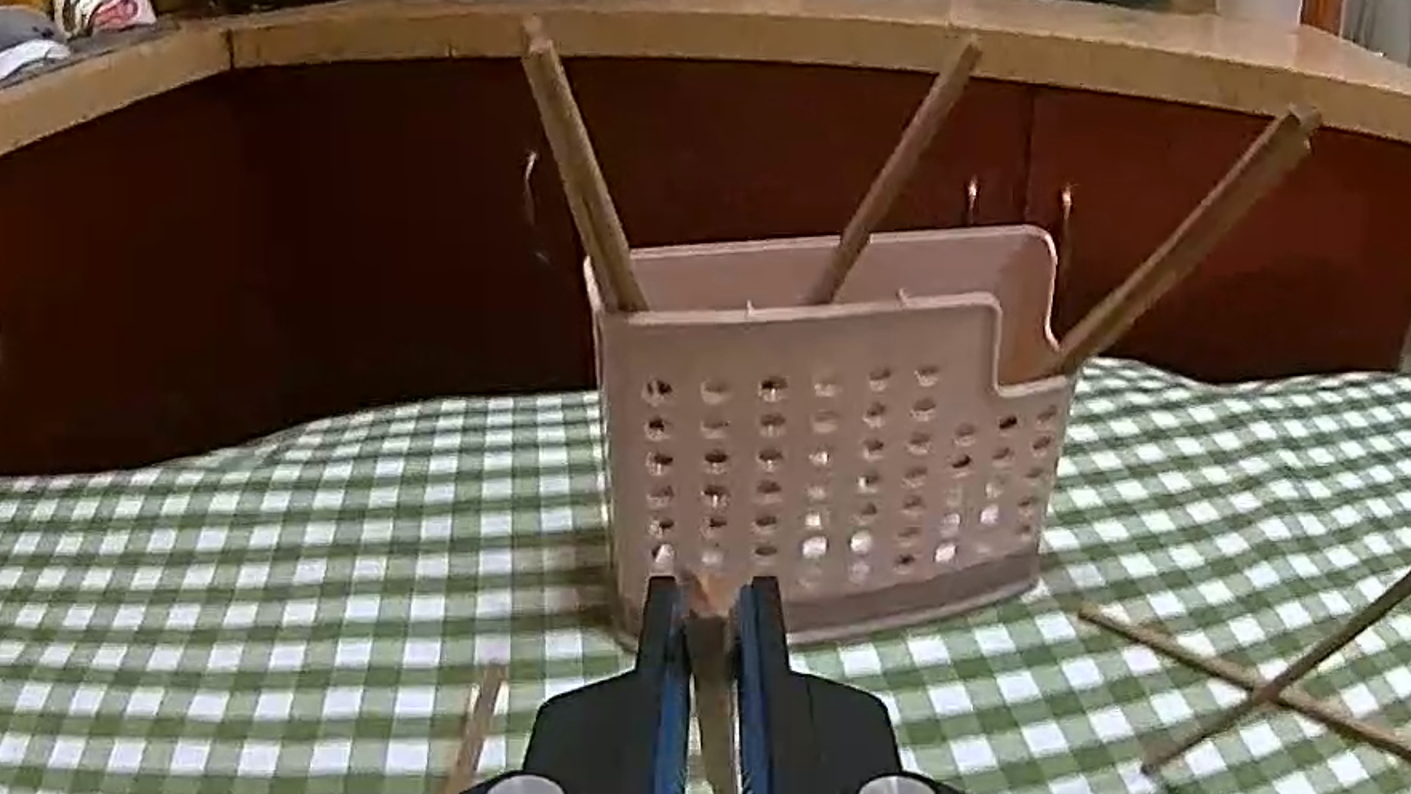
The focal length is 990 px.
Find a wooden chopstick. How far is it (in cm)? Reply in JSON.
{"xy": [968, 53], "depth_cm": 27.7}
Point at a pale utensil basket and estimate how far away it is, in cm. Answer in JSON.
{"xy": [861, 450], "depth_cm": 34.6}
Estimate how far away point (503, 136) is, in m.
0.805
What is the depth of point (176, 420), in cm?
81.8
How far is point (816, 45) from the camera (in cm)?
70.4
